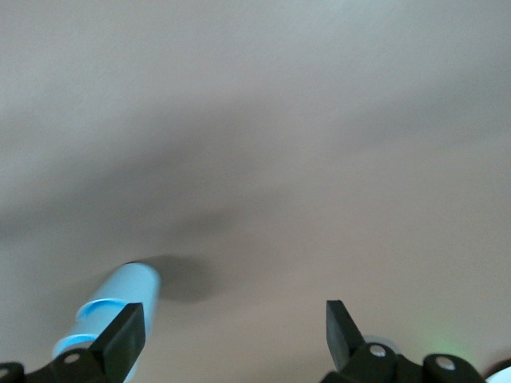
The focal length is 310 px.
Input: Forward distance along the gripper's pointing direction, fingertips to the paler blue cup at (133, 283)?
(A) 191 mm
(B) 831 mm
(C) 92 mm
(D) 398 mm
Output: A
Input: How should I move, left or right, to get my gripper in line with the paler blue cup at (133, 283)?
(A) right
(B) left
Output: B
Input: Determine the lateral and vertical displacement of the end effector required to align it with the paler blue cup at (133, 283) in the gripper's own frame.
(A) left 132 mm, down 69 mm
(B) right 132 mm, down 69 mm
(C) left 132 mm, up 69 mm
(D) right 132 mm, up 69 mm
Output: A
